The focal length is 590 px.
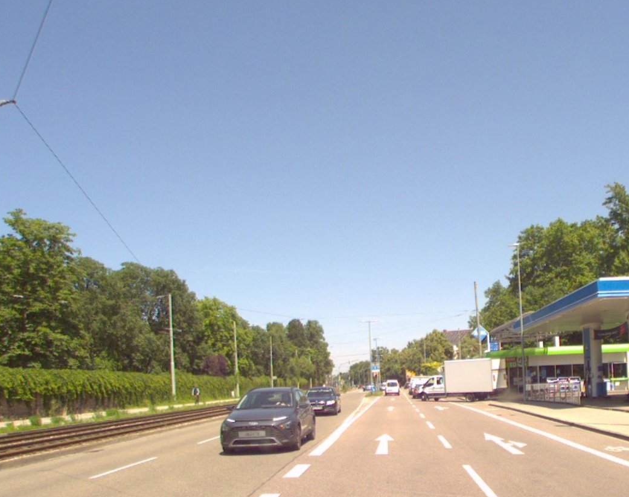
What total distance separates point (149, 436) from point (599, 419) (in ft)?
51.0

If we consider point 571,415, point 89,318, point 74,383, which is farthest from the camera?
point 89,318

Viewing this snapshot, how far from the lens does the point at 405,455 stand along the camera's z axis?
1127cm

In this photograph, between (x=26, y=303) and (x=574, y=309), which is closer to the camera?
(x=574, y=309)

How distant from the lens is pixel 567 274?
7628 centimetres

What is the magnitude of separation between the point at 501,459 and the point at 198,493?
579cm

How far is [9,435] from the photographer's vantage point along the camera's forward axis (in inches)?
904

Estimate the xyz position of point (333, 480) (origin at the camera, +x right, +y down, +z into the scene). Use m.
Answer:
(0.30, 3.50, 8.58)

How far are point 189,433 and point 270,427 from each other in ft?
28.8

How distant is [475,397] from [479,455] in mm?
34689

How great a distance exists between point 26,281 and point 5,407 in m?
12.0

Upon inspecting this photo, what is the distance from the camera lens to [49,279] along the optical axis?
2041 inches

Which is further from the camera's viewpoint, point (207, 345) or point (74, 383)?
point (207, 345)

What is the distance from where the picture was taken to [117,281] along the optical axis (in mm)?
64259

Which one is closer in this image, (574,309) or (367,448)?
(367,448)

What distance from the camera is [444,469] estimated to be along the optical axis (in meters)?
9.38

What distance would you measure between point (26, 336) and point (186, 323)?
33815 millimetres

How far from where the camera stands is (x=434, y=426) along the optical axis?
18634mm

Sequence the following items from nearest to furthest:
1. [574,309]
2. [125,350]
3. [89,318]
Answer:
1. [574,309]
2. [89,318]
3. [125,350]

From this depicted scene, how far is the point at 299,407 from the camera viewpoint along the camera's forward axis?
14.0 metres

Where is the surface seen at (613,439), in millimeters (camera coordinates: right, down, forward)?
(7748, 4764, 13710)

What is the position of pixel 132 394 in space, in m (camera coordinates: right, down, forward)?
(-14.55, 11.76, 48.38)

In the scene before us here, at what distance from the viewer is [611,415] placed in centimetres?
1931
